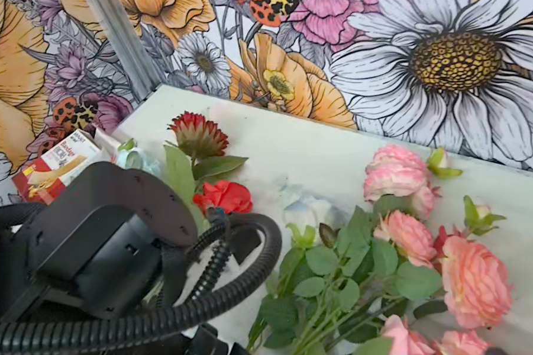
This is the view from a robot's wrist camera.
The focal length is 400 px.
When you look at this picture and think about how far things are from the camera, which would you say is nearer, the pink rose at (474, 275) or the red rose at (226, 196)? Closer: the pink rose
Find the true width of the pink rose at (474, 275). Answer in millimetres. That'd be about 55 mm.
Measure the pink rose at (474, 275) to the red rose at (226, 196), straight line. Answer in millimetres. Close to 298 mm.
